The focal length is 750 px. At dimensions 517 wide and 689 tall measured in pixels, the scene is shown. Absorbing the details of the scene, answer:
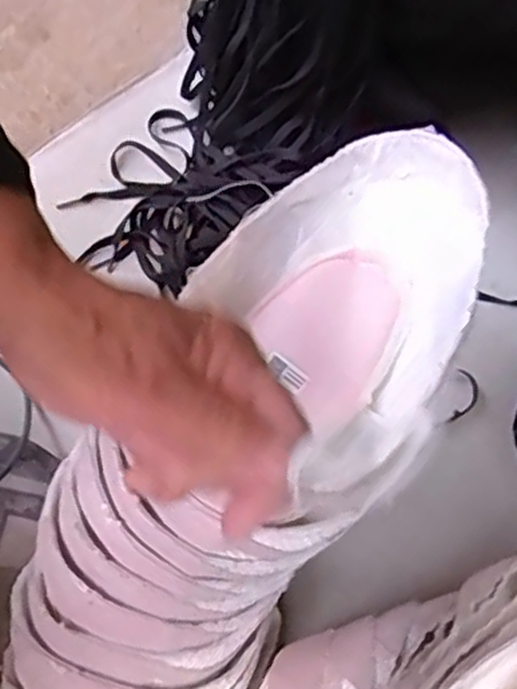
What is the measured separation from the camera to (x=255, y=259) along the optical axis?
41.3 centimetres

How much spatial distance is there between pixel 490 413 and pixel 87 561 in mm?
331

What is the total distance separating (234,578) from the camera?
37.6 centimetres

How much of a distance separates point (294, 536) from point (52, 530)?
5.81 inches

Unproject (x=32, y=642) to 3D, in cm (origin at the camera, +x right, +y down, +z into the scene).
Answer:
(-12.7, 16.8, 41.6)

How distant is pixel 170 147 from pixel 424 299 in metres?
0.336

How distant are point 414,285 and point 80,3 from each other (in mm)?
498

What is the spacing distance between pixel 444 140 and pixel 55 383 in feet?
0.812

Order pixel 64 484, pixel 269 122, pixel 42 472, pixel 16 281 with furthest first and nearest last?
pixel 269 122 > pixel 42 472 > pixel 64 484 > pixel 16 281

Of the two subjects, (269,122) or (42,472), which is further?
(269,122)

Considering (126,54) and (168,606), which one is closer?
(168,606)

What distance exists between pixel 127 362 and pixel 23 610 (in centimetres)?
26.1

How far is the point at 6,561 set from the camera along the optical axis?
518 millimetres

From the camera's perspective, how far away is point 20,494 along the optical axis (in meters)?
0.513

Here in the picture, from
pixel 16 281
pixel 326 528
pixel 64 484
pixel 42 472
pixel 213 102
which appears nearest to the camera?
pixel 16 281

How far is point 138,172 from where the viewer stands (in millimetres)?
656

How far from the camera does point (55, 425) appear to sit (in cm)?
56.5

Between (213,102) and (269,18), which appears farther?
(213,102)

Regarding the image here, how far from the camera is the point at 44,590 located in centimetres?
41.7

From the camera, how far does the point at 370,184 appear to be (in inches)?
16.61

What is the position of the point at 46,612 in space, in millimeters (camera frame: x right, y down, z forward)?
(-118, 149, 413)

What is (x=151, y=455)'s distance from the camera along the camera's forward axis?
0.825 feet

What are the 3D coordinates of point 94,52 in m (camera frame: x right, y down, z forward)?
(-0.149, -0.263, 0.711)
